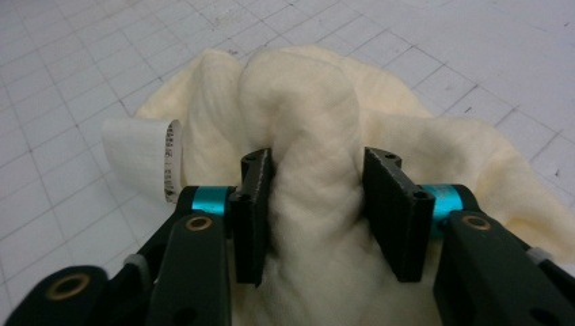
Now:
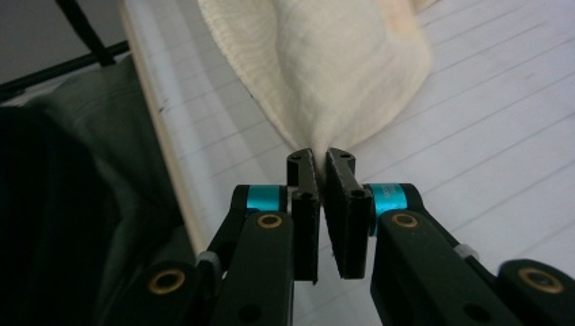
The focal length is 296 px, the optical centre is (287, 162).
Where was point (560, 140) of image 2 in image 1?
hidden
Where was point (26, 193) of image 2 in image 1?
out of view
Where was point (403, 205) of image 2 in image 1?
on the gripper
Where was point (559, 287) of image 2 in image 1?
on the gripper
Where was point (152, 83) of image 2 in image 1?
out of view
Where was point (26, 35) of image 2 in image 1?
out of view
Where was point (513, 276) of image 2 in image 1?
on the gripper
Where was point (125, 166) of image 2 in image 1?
out of view
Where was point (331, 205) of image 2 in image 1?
on the gripper
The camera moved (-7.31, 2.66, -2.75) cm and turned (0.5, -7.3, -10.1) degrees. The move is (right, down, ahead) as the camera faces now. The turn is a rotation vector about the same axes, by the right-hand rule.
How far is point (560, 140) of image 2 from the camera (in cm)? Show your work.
In image 1: hidden, so can't triangulate
Depth by eye ≈ 14.3 cm
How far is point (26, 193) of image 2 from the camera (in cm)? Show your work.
In image 1: out of view, so can't triangulate
Depth by eye ≈ 20.4 cm
